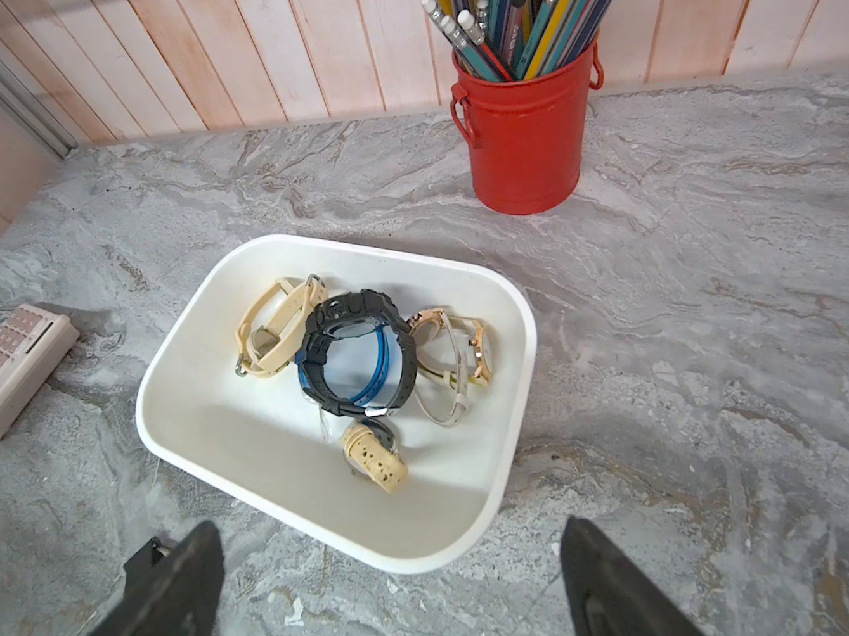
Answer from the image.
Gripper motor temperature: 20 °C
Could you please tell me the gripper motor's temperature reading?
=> 20 °C
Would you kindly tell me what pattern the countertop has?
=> Grey marble-like swirls and veins
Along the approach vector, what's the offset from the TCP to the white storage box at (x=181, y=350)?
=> 203 millimetres
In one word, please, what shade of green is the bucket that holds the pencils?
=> Red
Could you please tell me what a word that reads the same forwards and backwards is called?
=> A palindrome
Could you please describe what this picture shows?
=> A white tub holding several wristwatches sits on a grey marbled surface, with a red bucket of pencils behind it and dark gripper fingers at the bottom edge.
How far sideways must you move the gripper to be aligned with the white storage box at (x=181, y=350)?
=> 161 millimetres left
